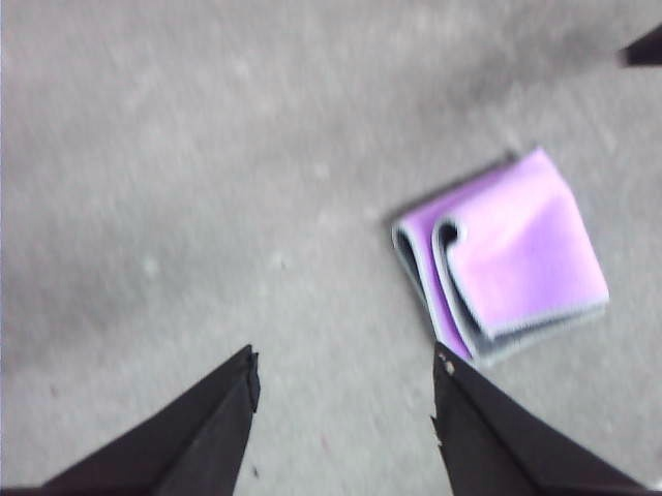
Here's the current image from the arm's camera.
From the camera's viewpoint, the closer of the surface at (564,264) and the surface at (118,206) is the surface at (118,206).
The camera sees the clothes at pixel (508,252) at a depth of 34.0cm.
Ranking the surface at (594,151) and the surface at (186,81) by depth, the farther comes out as the surface at (594,151).
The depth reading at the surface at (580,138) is 38.6cm.
